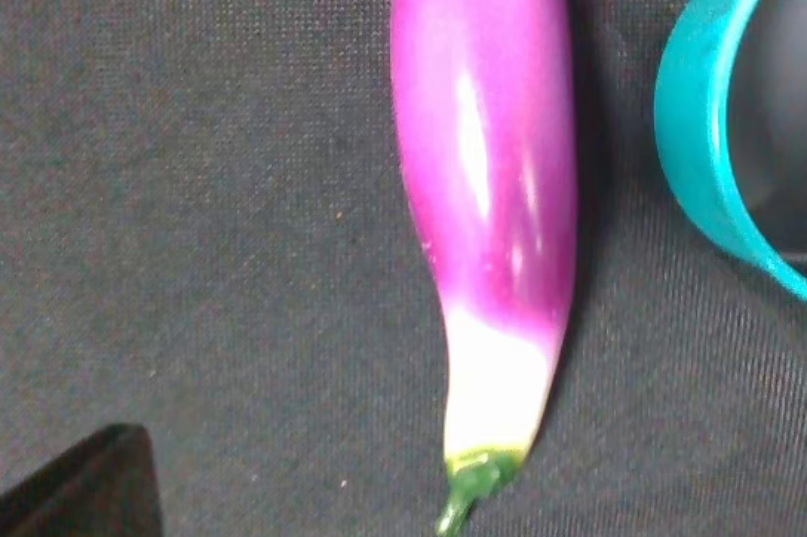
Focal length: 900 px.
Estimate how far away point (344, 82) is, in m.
0.28
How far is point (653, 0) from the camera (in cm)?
27.5
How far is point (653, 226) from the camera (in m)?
0.29
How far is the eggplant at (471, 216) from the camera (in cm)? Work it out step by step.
Real size ~ 4.6 cm
Opposite edges: (414, 219), (576, 212)
Apparent size = sqrt((576 - 414)**2 + (219 - 212)**2) = 162 px
Distance from the camera = focal length * real size / apparent size = 900 * 4.6 / 162 = 25.6 cm
